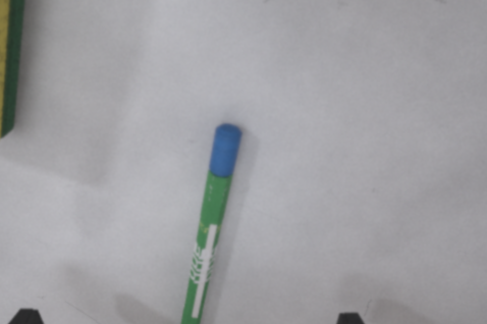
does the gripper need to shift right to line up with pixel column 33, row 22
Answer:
no
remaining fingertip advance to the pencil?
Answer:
Around 0.5 inches forward.
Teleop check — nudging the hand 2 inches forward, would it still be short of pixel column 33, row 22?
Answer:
no
